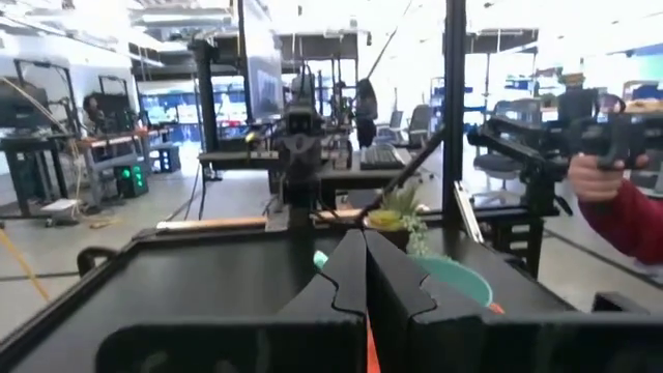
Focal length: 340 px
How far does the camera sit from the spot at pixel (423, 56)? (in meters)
Approximately 4.213 meters.
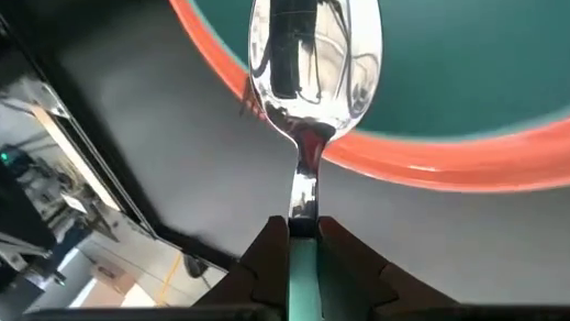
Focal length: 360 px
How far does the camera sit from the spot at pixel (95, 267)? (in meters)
Approximately 4.396 meters.
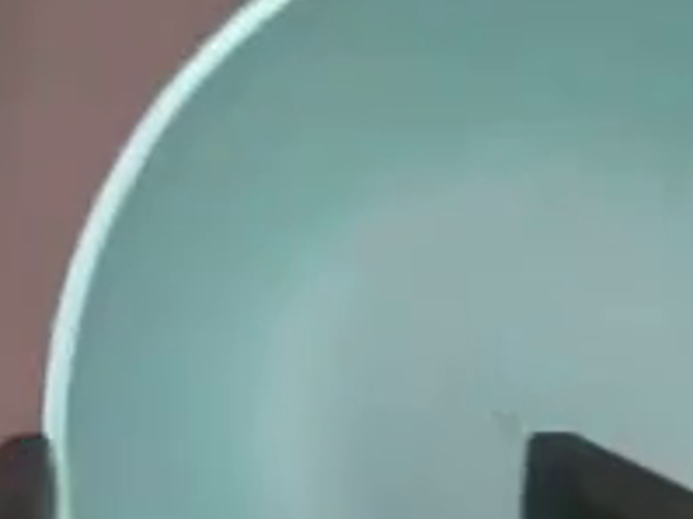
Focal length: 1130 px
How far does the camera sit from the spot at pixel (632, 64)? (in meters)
Approximately 0.186 meters.
